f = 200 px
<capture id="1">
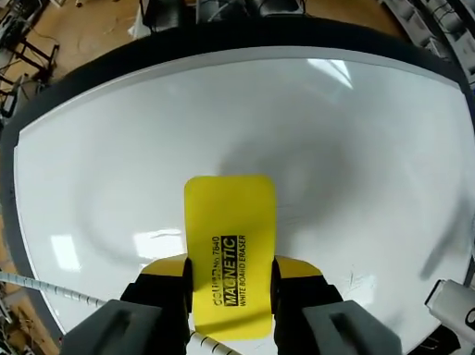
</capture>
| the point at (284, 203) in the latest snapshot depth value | 15.7cm |
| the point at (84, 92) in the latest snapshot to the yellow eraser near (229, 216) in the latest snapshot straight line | 21.6cm |
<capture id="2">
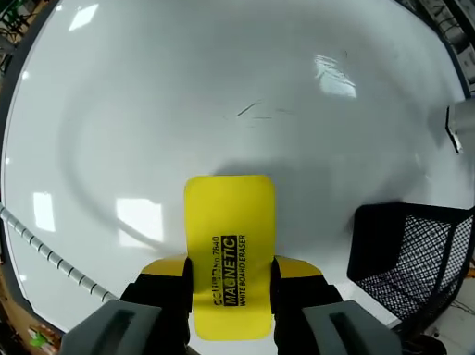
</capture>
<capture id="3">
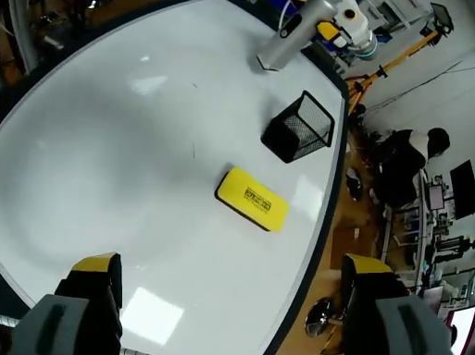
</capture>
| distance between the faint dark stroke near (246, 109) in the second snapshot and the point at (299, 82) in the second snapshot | 5.3cm |
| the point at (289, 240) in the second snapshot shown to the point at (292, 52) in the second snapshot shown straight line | 16.1cm |
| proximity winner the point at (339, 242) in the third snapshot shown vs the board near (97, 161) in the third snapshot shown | the board near (97, 161) in the third snapshot shown |
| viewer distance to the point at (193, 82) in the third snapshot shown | 30.8cm |
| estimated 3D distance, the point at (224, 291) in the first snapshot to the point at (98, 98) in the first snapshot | 21.2cm |
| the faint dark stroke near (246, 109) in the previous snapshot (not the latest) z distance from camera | 14.1cm |
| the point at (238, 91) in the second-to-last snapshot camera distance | 14.1cm |
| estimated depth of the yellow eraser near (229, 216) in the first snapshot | 9.4cm |
